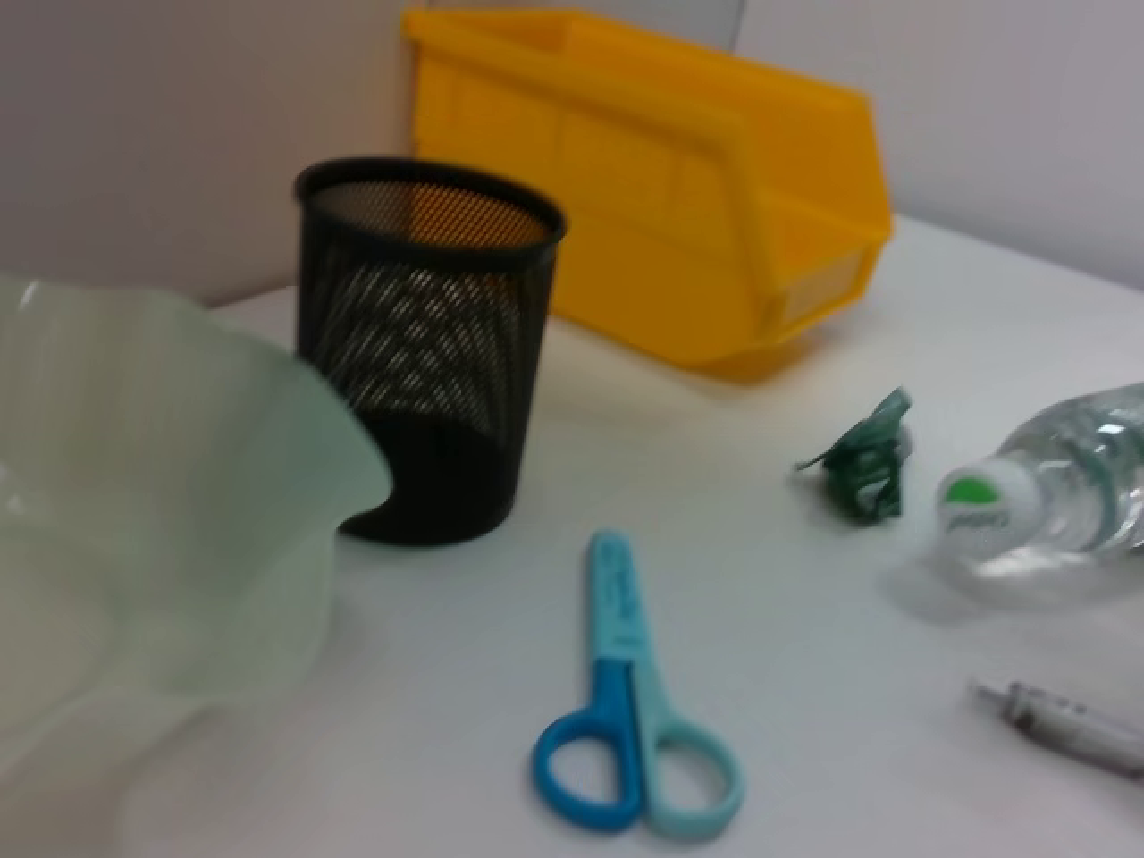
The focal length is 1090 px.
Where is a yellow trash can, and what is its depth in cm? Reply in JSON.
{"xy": [717, 179], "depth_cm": 45.0}
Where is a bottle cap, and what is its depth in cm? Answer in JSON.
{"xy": [991, 501], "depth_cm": 35.7}
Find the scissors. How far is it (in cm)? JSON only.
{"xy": [630, 715], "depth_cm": 29.1}
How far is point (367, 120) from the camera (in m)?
0.521
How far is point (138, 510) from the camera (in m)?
0.326
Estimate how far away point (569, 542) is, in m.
0.368
